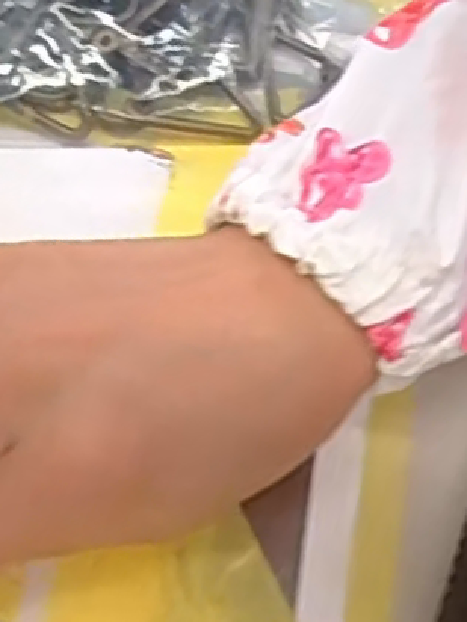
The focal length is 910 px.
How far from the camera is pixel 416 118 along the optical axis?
207mm

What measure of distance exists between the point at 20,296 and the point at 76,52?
0.121 m

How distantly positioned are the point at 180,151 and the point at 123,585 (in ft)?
0.422

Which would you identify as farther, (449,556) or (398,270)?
(449,556)

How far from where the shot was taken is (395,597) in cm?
21.4

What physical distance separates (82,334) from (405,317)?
0.225 feet

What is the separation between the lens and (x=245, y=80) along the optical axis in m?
0.291

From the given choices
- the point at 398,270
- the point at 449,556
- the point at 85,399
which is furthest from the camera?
the point at 449,556

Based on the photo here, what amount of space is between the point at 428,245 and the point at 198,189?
3.83 inches

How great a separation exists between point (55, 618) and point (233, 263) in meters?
0.088

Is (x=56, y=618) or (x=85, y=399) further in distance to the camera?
(x=56, y=618)

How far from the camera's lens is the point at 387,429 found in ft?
0.775

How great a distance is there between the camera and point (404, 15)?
0.238m

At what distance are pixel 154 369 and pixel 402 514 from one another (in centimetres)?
7.9

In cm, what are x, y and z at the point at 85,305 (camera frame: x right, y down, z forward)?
(-3.1, -0.1, 19.0)

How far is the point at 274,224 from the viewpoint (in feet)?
0.661

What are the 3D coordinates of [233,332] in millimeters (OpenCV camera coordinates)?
(0, 4, 190)

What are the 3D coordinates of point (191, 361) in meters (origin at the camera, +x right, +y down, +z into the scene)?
(-0.009, 0.010, 0.183)

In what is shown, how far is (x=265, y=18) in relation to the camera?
29.9 cm

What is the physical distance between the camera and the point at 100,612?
0.688 ft

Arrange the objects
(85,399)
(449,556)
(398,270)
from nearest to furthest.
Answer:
(85,399) → (398,270) → (449,556)

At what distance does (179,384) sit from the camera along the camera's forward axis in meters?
0.179
